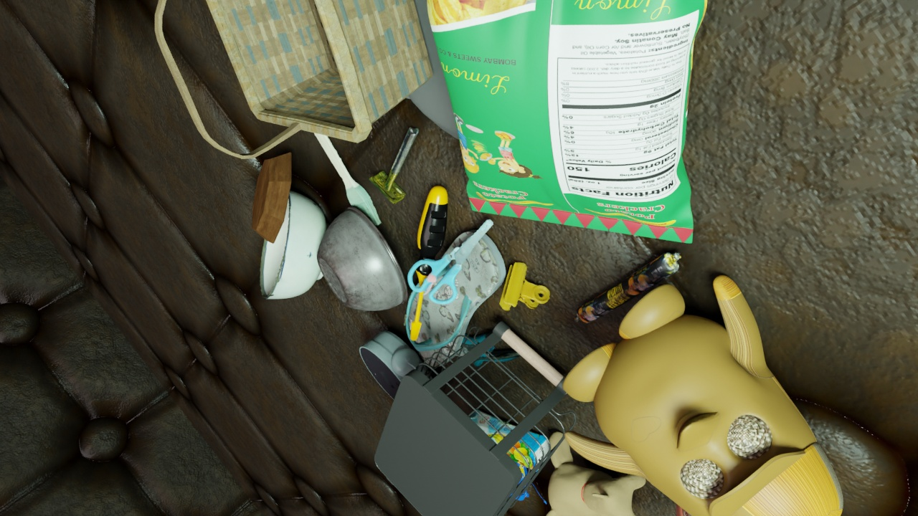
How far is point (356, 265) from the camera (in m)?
0.81
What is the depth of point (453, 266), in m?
0.70
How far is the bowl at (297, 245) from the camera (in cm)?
91.6
